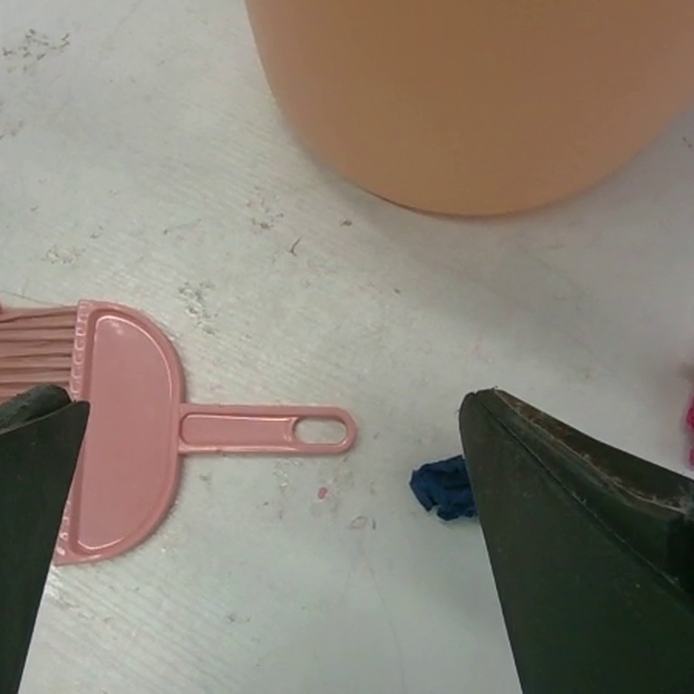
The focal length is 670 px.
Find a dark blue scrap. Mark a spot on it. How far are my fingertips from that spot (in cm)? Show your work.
Where the fingertips would meet: at (267, 404), depth ~ 14.9 cm
Dark blue scrap: at (438, 481), depth ~ 29.0 cm
Ahead = object depth - fingertip depth = 29.0 - 14.9 = 14.1 cm
Right of the fingertips ~ 7.1 cm
Down from the fingertips ~ 5.1 cm
Distance = sqrt(ahead**2 + right**2 + down**2) = sqrt(14.1**2 + 7.1**2 + 5.1**2) = 16.6 cm
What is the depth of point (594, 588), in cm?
8.8
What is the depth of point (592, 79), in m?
0.21
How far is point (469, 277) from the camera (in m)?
0.32
